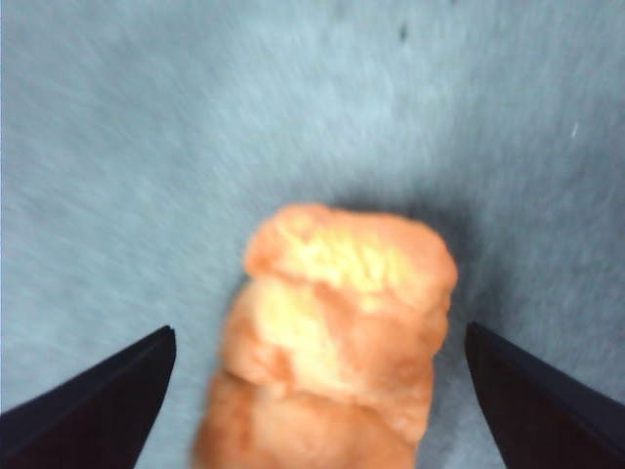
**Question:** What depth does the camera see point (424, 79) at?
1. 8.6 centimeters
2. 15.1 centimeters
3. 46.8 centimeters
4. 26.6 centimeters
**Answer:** 2

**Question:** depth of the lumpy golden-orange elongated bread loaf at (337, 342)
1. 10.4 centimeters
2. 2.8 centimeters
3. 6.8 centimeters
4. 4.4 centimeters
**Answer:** 1

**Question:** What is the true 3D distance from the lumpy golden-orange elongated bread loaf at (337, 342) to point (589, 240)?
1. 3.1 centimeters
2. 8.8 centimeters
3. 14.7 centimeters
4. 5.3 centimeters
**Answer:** 2

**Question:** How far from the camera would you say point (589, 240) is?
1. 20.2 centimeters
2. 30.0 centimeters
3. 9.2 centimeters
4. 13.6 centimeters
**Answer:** 4

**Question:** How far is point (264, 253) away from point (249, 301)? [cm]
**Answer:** 1.3 centimeters.

